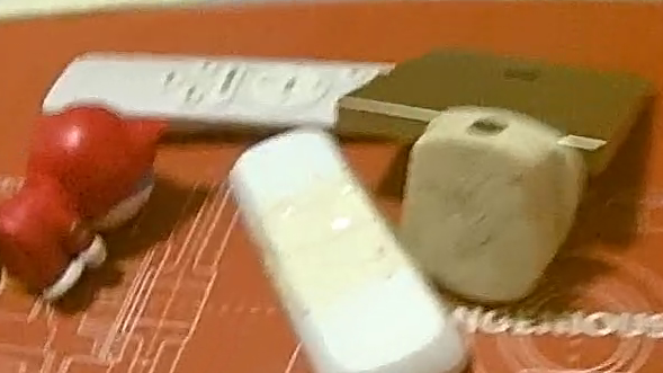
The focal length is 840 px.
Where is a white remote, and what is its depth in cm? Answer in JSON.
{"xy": [375, 328], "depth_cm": 22.0}
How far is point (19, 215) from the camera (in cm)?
24.4
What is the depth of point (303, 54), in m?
0.350
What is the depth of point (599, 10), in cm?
35.0
